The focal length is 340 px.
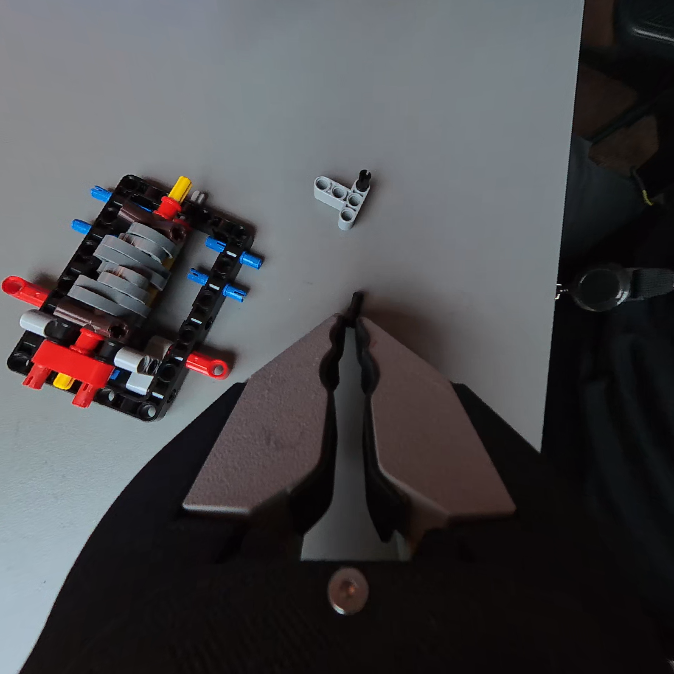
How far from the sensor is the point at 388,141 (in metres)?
0.172

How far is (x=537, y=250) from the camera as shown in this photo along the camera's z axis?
0.561 feet

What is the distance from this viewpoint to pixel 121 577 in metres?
0.054

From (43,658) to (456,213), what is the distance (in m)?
0.190

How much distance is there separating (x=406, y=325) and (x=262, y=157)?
0.102 meters

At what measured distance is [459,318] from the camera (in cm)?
16.1

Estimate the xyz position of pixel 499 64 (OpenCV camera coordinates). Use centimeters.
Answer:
(8.8, -14.5, 18.6)

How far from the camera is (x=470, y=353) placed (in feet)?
0.522

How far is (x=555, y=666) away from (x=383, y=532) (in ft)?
0.359

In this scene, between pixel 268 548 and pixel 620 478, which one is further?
pixel 620 478

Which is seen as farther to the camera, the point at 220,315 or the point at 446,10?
the point at 446,10

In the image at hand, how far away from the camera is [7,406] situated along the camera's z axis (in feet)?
0.447

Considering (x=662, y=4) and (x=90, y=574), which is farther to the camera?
(x=662, y=4)

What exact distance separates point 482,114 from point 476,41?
0.139 feet

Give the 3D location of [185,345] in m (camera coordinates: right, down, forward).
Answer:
(-0.060, 0.004, 0.139)

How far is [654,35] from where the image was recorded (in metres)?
0.228

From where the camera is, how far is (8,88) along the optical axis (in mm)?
157
